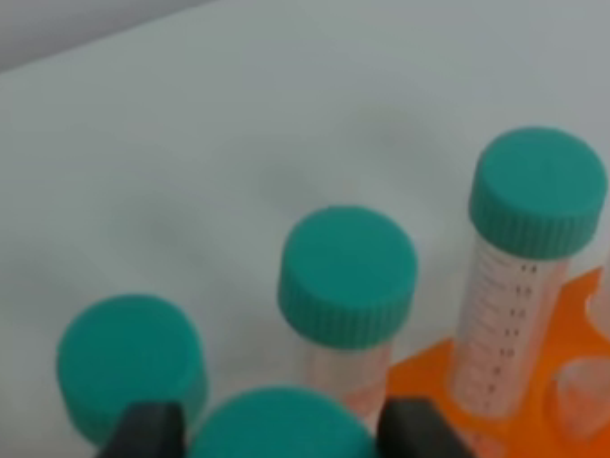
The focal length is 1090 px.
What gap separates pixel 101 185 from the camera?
1.247ft

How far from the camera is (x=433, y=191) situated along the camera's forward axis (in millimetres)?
380

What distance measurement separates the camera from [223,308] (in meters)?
0.348

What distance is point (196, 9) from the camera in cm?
44.7

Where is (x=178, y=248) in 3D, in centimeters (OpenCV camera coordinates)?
(-4.2, 0.7, 36.2)

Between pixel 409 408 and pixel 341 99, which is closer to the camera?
pixel 409 408

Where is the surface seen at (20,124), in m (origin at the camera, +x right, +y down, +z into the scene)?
(-0.106, -0.039, 0.401)

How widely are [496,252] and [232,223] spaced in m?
0.172

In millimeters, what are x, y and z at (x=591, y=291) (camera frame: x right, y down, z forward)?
(71, 15, 277)

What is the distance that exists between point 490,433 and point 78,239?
16.4cm

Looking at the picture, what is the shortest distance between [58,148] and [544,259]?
0.235 metres

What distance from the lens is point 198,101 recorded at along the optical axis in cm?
40.8

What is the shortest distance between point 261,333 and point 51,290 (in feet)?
0.230

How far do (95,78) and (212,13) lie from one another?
5.9cm

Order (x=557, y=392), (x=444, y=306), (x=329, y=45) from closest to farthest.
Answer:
(x=557, y=392), (x=444, y=306), (x=329, y=45)

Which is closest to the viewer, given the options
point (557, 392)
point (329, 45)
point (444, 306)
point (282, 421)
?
point (282, 421)

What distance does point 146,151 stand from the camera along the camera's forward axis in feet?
1.284

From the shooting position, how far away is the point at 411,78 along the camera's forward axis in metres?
0.416

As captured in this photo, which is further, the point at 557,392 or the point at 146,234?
the point at 146,234

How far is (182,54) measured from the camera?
1.400 ft

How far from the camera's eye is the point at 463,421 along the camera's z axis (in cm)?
26.2

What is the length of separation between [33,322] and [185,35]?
0.147 m
